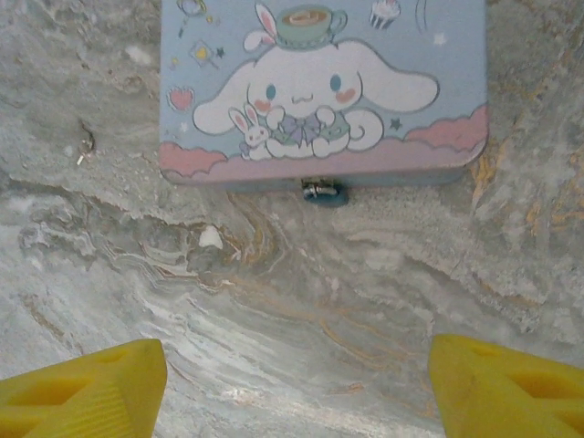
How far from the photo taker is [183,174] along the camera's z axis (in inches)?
7.99

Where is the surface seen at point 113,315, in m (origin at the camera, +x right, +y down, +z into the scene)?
(-0.159, 0.085, 0.312)

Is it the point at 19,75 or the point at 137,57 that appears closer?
the point at 137,57

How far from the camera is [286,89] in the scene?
0.18m

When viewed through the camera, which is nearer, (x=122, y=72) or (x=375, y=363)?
(x=375, y=363)

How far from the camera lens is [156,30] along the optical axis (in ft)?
1.01

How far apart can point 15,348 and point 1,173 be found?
0.590 feet

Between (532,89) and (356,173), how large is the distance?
131mm

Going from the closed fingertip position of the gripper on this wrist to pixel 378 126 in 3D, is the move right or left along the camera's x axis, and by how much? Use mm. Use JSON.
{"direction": "right", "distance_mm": 39}

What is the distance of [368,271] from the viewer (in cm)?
23.8

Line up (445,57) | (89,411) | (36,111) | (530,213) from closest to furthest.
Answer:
(89,411) < (445,57) < (530,213) < (36,111)

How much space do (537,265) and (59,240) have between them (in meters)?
0.39

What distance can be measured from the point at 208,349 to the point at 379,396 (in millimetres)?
132

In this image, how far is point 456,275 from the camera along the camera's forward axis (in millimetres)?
220

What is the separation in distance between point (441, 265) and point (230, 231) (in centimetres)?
15.2

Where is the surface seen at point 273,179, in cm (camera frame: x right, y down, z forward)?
(-1.1, -2.1, 19.0)

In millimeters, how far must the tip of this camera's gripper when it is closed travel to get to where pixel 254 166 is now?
116

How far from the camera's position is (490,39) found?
219 millimetres

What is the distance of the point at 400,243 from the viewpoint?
232mm

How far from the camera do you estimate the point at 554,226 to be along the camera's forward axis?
0.20m

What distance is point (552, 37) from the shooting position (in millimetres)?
208

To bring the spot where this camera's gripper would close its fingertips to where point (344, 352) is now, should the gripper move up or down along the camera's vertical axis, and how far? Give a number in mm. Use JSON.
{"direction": "down", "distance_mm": 55}

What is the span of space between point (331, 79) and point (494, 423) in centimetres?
15.5

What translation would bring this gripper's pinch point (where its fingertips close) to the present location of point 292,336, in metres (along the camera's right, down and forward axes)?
(-0.002, 0.048, 0.161)

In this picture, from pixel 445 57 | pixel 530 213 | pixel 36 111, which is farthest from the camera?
pixel 36 111

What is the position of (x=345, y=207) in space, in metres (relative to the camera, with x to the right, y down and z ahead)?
(0.035, -0.008, 0.245)

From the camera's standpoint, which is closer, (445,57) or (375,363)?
(445,57)
